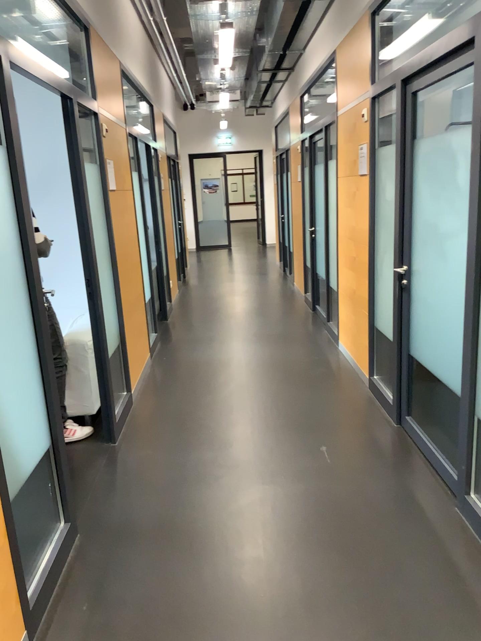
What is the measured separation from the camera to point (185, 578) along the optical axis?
2.18 metres

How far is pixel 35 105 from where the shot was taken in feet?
12.9

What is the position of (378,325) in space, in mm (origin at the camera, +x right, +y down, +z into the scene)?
(1013, 88, 3887)

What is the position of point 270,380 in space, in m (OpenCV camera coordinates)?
(0.25, 0.54, 4.32)

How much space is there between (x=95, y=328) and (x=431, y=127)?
221cm

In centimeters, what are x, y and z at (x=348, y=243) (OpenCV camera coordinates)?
(90, -59, 443)

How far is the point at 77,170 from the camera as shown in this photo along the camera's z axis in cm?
395

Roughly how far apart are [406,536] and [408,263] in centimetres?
155

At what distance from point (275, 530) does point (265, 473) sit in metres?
0.50

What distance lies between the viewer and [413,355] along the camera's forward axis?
11.2 feet

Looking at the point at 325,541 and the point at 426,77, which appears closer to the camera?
the point at 325,541

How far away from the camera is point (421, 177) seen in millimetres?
2986

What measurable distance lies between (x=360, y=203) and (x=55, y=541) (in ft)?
9.84

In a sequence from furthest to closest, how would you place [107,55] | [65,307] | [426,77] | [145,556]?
[65,307] → [107,55] → [426,77] → [145,556]

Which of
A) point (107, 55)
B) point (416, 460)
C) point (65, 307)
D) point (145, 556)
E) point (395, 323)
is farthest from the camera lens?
point (65, 307)

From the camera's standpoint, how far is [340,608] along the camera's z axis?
1979 mm

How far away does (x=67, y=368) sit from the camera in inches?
135

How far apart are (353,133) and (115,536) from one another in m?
3.29

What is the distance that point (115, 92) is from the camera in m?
3.63

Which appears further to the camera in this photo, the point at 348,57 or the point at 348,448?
the point at 348,57

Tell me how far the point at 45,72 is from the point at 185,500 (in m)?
2.08

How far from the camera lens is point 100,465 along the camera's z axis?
3.12m
